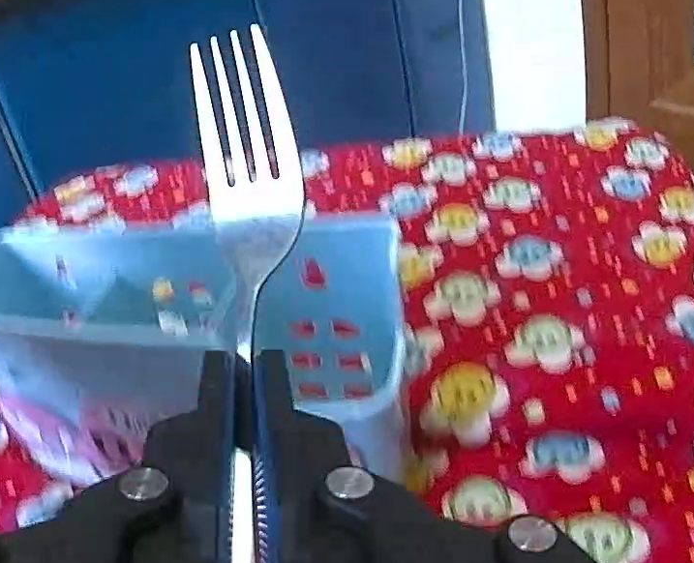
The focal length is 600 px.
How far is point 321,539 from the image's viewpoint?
76 mm

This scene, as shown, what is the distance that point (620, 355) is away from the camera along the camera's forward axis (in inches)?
10.59

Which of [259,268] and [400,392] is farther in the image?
[400,392]

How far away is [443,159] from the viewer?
17.77 inches

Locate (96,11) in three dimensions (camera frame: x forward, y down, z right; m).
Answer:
(0.707, -0.375, -0.339)

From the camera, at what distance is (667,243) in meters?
0.331

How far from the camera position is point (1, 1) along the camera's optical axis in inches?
23.64

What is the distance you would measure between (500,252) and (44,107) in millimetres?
648

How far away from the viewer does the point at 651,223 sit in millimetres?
349

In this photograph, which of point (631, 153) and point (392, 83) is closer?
point (631, 153)

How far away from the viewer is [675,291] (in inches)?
11.70

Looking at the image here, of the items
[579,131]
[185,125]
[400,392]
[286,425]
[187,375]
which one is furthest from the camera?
[185,125]

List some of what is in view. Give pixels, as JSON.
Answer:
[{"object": "steel fork", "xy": [249, 166]}]

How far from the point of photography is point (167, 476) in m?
0.079

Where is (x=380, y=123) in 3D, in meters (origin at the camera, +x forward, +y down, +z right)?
(1.268, -0.342, 0.080)

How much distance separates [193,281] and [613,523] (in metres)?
0.200

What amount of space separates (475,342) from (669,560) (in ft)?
0.485

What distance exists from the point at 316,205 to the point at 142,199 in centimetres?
16.2
